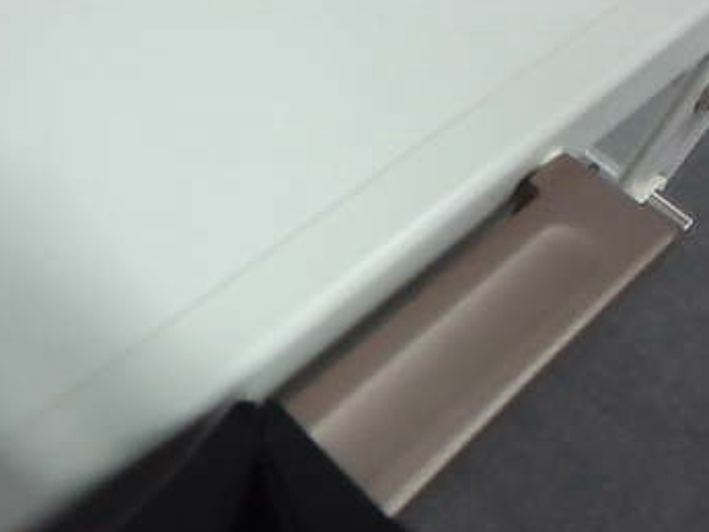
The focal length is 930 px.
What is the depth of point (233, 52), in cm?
16.6
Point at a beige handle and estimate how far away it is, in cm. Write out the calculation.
Location: (498, 329)
Edges: (439, 272), (535, 373)
Size in pixels = sqrt((535 - 439)^2 + (373 - 272)^2) = 139 px
Real size ≈ 2.3 cm
Distance from the camera = focal length * real size / size in pixels = 930 * 2.3 / 139 = 15.4 cm
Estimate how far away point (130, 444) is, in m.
0.12
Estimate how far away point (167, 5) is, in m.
0.17
